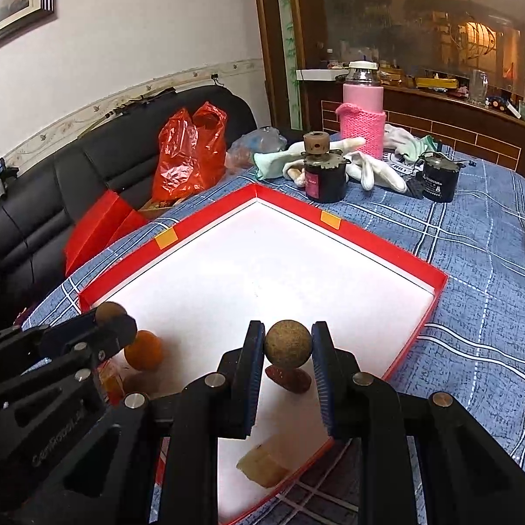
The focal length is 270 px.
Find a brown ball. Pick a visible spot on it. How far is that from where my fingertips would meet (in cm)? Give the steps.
Where the fingertips would meet: at (288, 333), depth ~ 12.9 cm
Brown ball: at (287, 342), depth ~ 10.8 cm
Ahead = object depth - fingertip depth = 10.8 - 12.9 = -2.1 cm
Right of the fingertips ~ -0.1 cm
Down from the fingertips ~ -0.2 cm
Distance = sqrt(ahead**2 + right**2 + down**2) = sqrt((-2.1)**2 + (-0.1)**2 + (-0.2)**2) = 2.1 cm
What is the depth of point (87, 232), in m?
0.672
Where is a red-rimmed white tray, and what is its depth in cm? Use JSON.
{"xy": [260, 254], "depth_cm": 27.9}
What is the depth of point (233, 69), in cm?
133.4
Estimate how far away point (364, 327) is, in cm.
20.4
